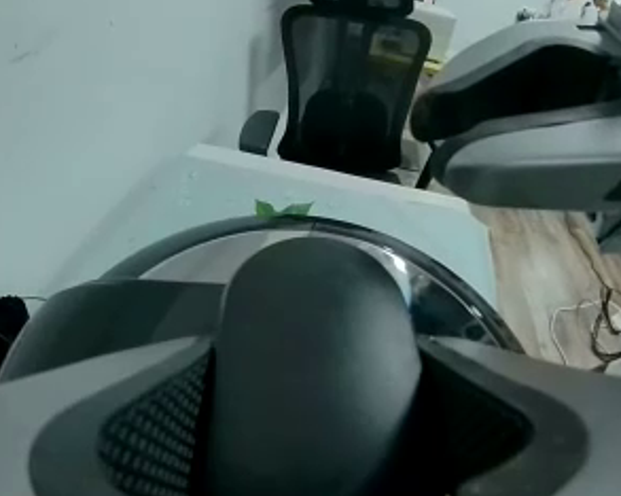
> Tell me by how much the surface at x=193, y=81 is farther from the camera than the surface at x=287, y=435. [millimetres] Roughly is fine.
609
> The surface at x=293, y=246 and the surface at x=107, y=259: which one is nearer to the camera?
surface at x=293, y=246
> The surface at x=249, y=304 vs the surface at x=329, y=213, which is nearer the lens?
surface at x=249, y=304
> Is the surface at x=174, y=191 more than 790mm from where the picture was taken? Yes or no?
No.
